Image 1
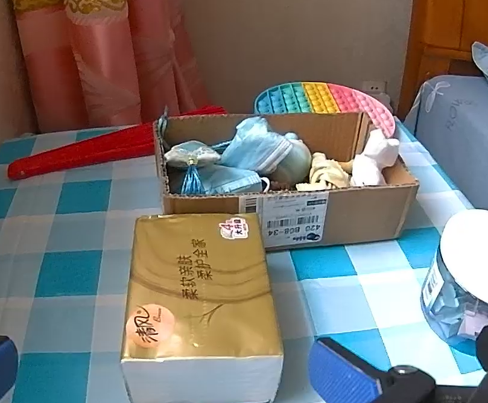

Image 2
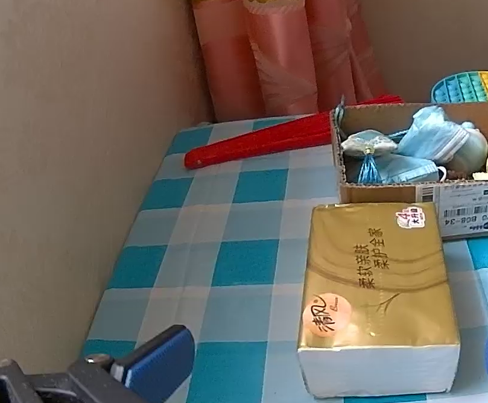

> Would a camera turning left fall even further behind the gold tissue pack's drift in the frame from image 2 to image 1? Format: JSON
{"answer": "no"}
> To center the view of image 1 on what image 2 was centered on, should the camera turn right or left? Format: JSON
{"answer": "left"}
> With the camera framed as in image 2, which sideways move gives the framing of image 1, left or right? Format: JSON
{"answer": "right"}
